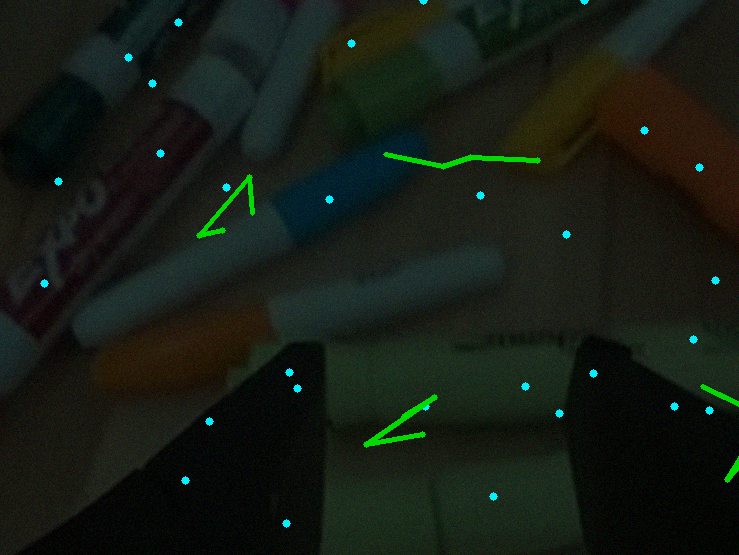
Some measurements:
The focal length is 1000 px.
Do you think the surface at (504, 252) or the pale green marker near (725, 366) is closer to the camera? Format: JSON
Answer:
{"result": "pale green marker near (725, 366)"}
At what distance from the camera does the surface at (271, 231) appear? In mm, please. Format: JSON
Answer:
{"result_mm": 218}
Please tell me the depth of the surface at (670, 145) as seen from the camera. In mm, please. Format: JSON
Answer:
{"result_mm": 216}
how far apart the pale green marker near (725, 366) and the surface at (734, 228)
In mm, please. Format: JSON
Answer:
{"result_mm": 38}
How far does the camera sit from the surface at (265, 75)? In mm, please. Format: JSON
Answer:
{"result_mm": 245}
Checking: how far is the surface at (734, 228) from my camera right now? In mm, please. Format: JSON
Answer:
{"result_mm": 209}
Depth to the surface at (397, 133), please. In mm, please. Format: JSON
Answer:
{"result_mm": 230}
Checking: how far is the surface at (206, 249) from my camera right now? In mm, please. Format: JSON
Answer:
{"result_mm": 216}
